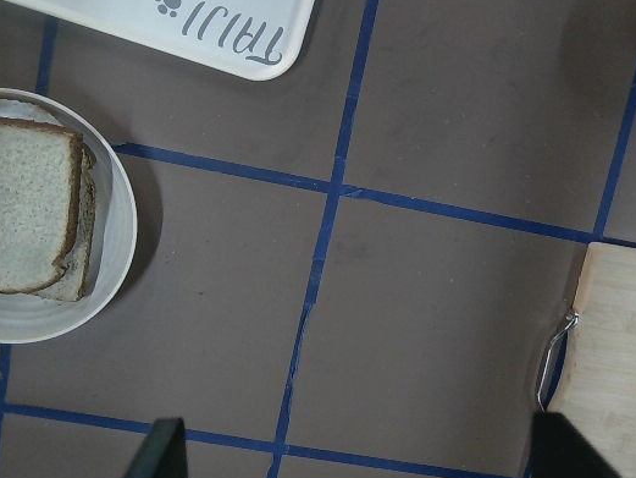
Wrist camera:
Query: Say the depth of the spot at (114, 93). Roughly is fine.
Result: 45 centimetres
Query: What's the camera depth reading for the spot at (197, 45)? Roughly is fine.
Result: 45 centimetres
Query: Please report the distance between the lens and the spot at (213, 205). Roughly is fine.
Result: 47 centimetres
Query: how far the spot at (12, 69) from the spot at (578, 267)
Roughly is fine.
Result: 51 centimetres
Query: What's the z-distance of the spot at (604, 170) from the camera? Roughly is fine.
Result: 49 centimetres
